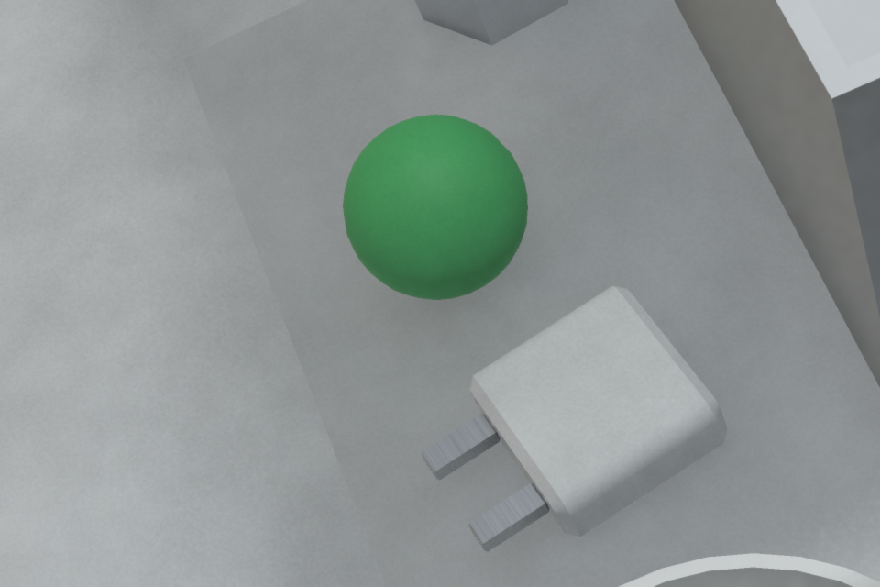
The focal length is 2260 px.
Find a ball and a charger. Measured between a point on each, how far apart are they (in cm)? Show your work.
Ball: at (435, 206), depth ≈ 50.1 cm
Charger: at (585, 418), depth ≈ 48.6 cm
Offset in the image plane ≈ 5.6 cm
Depth offset = 50.1 − 48.6 = 1.5 cm
Total distance = √(offset in the image plane² + depth offset²) = √(5.6² + 1.5²) = 5.8 cm
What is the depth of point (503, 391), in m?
0.49
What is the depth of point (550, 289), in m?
0.53
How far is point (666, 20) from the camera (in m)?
0.56
